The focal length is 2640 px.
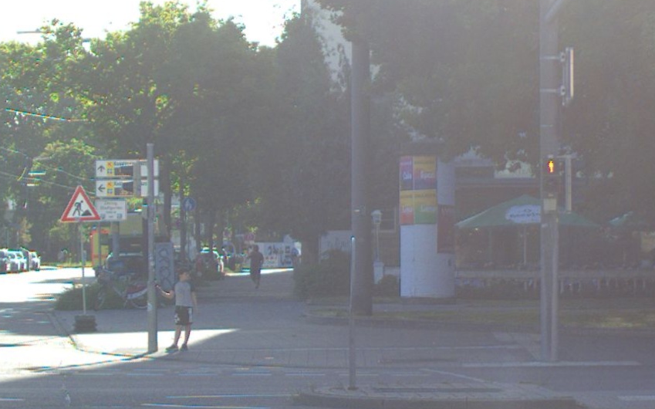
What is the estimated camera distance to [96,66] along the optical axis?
76.3 m

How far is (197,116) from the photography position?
7691 centimetres

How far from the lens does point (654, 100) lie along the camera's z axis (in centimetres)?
4479

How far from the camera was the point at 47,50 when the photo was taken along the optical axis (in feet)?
259
